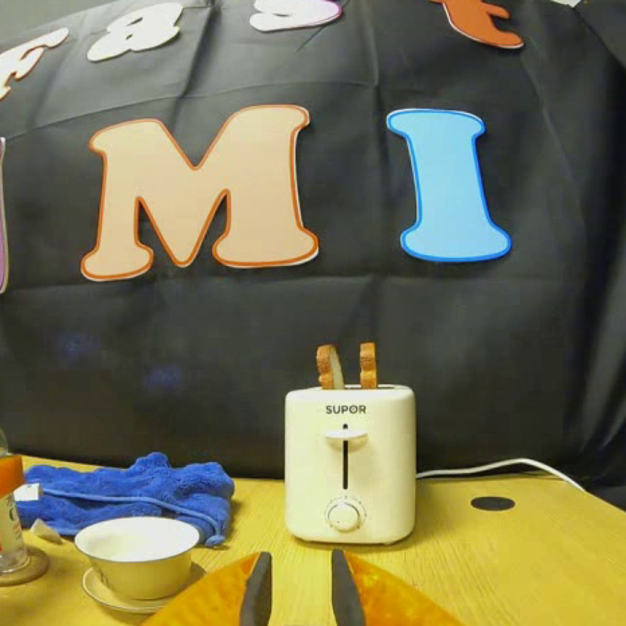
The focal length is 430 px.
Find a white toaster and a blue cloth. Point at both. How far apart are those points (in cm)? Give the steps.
White toaster: at (349, 464), depth ≈ 38.1 cm
Blue cloth: at (152, 488), depth ≈ 40.8 cm
Difference in the image plane ≈ 20.4 cm
Depth difference = 40.8 - 38.1 = 2.7 cm
Distance = sqrt(difference in the image plane^2 + depth difference^2) = sqrt(20.4^2 + 2.7^2) = 20.6 cm
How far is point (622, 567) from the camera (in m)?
0.257
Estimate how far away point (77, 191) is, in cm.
60.4
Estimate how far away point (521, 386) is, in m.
0.571
